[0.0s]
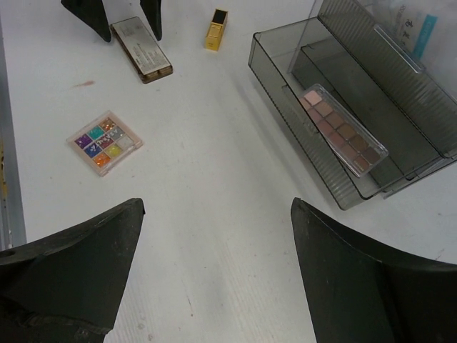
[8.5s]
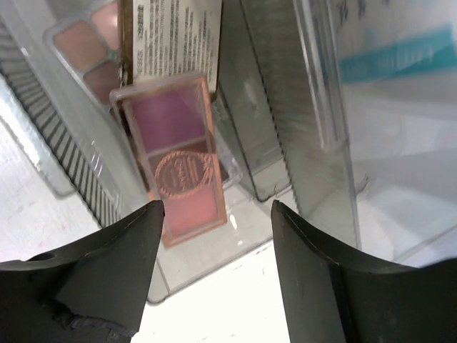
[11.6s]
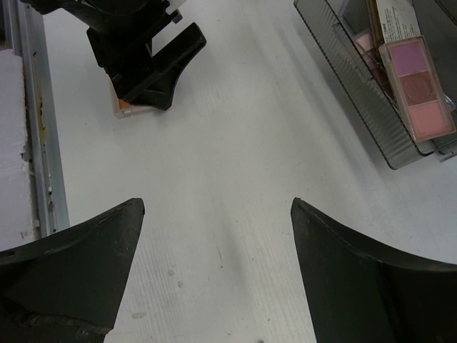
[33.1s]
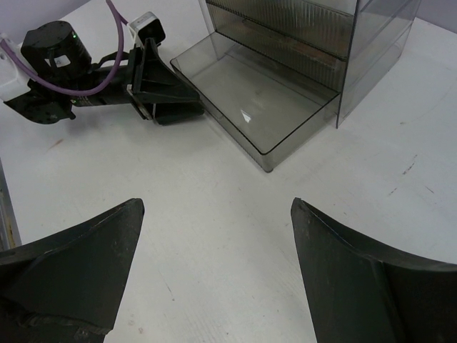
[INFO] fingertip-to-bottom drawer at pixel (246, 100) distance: 323 mm.
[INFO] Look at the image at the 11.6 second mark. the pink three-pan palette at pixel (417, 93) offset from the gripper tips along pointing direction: 159 mm.
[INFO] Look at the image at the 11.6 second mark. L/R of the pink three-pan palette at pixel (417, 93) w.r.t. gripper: Right.
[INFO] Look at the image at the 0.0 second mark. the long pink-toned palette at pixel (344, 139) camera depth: 348 mm.
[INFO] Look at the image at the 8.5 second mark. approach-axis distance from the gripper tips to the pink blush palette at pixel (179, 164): 23 mm.
